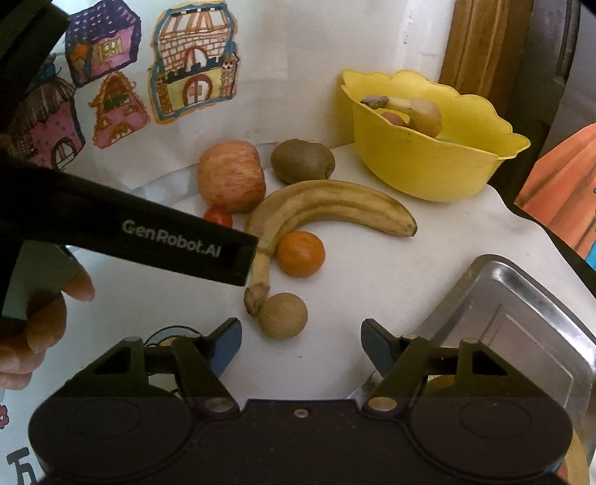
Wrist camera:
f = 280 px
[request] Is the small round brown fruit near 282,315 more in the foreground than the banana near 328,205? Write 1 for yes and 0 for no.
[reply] 1
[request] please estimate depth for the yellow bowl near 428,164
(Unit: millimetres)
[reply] Approximately 220 millimetres.
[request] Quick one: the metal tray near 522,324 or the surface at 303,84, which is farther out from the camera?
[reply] The surface at 303,84 is the farther one.
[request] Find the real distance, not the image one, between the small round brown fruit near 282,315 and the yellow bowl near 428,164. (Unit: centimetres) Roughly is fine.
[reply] Close to 18 centimetres.
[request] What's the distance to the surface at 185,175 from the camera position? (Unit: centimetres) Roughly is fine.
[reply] It's about 24 centimetres away.
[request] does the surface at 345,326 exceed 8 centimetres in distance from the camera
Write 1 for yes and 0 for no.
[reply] 1
